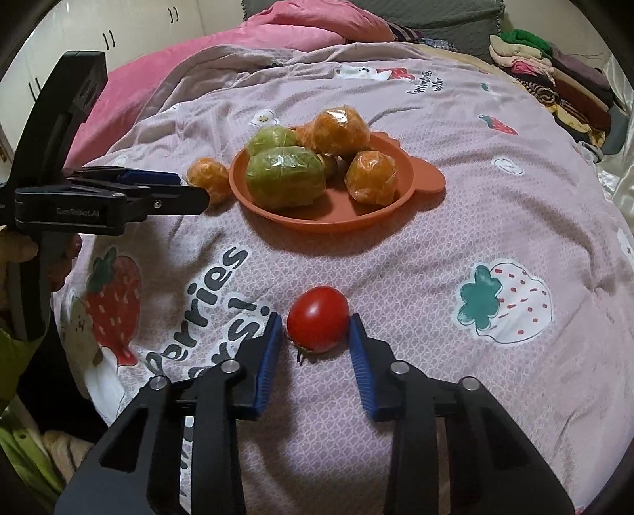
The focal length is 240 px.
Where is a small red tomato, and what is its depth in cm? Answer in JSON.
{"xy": [317, 319], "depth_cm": 10.5}
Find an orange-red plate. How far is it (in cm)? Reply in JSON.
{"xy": [400, 174], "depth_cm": 16.0}
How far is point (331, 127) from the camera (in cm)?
15.1
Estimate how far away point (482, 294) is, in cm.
11.0
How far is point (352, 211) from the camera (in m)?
0.159
